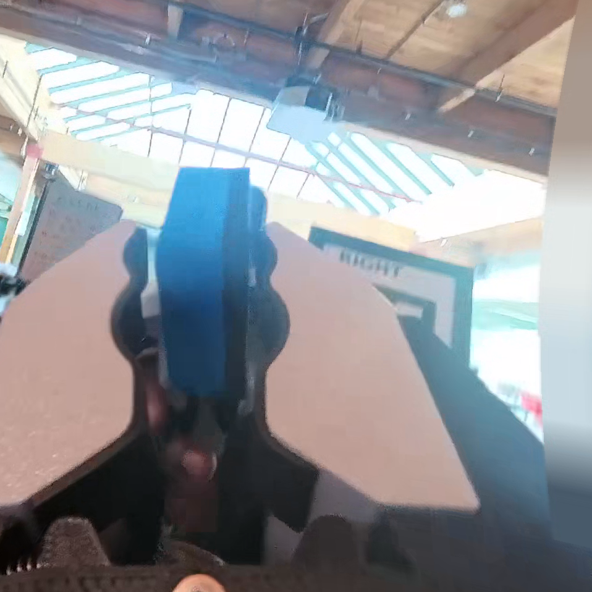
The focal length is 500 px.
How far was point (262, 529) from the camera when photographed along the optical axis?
0.23 meters

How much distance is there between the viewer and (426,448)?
0.247 ft

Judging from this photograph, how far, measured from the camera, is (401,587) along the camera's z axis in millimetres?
56

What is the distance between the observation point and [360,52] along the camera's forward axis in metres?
4.28

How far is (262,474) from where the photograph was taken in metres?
0.08

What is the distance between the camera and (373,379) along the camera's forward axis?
3.34 inches

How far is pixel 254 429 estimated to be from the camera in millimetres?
75

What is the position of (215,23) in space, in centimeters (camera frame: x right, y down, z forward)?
(-72.7, -237.9, 413.5)

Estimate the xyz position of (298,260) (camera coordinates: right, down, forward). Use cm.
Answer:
(-0.1, -0.8, 11.0)

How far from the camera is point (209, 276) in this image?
4.35 inches

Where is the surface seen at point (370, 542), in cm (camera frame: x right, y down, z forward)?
(0.8, 3.1, 6.9)

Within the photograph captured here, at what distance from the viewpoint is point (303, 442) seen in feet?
0.24
